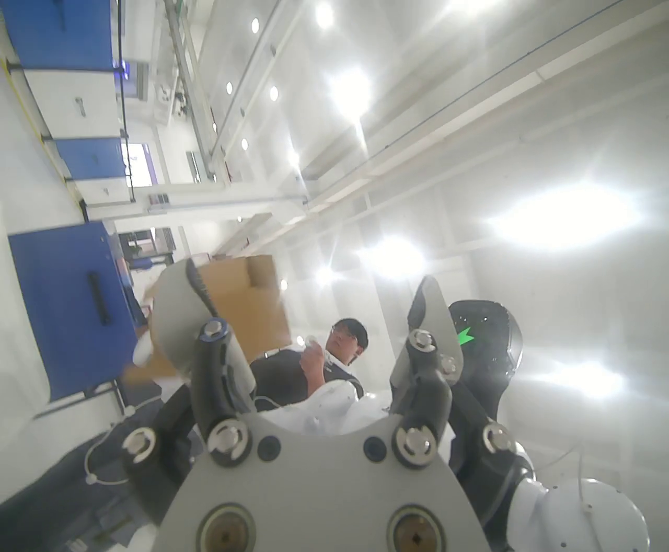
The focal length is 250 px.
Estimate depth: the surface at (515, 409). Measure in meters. Around 3.50 m.
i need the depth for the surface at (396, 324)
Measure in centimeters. Around 530 cm.
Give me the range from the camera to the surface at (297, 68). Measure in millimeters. Around 4523 mm.
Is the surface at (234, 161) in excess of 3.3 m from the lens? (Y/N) Y.
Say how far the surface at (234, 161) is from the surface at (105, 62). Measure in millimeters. Around 4174 mm.
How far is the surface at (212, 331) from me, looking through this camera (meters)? Around 0.09 m.
